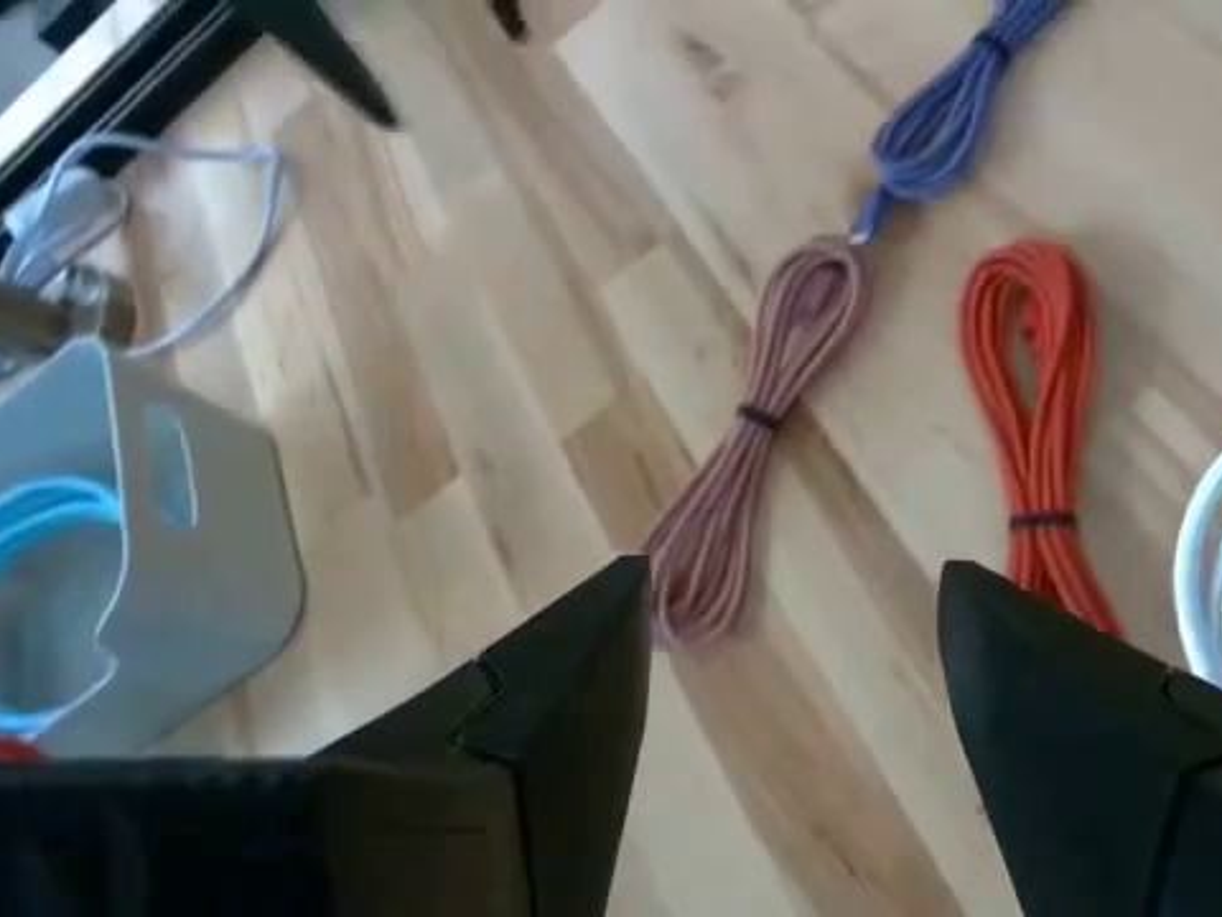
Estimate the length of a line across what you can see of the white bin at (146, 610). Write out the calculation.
Real size ≈ 15.6 cm
Edges: (2, 402), (221, 693)
Apparent size = √((221 − 2)² + (693 − 402)²) = 364 px
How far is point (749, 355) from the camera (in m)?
0.306
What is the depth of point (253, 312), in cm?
43.8
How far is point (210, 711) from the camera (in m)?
0.362
